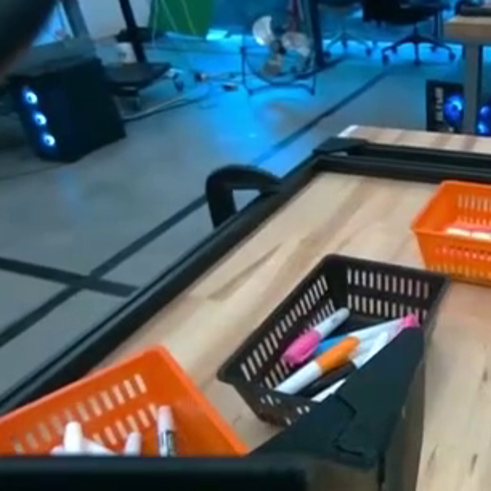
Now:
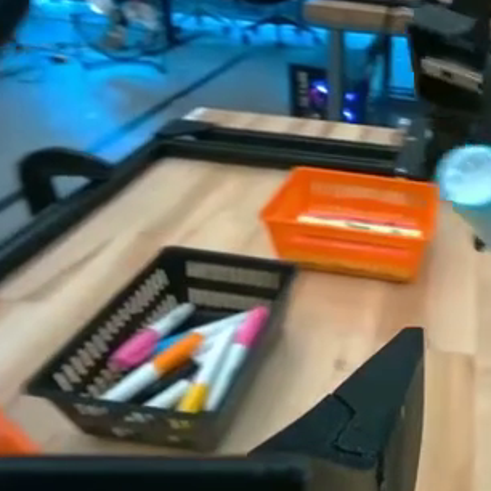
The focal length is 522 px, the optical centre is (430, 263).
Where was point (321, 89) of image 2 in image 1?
[457, 103]
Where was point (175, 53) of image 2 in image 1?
[323, 76]
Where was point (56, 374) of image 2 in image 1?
[242, 365]
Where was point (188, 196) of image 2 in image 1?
[344, 208]
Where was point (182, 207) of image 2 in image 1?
[339, 218]
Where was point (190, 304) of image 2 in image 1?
[347, 309]
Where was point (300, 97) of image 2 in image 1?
[437, 112]
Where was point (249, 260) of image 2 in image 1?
[401, 270]
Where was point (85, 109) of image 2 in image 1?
[249, 130]
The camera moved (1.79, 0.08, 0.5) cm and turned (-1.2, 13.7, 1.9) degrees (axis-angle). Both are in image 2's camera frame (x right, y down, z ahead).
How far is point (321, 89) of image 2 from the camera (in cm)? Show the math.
Match in image 1: (457, 103)
Lens distortion: small
With the camera's turn undone = (457, 103) rotated by (1.2, -13.7, -1.9) degrees = (325, 89)
Disparity in x = 325 - 321 = 4 px, too small to triangulate
Estimated depth ~ 240.5 cm
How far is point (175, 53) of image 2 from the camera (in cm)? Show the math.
Match in image 1: (323, 76)
Lens distortion: small
With the camera's turn undone = (323, 76) rotated by (1.2, -13.7, -1.9) degrees = (175, 53)
Disparity in x = 175 - 175 = 0 px, too small to triangulate
Estimated depth ~ 407.0 cm
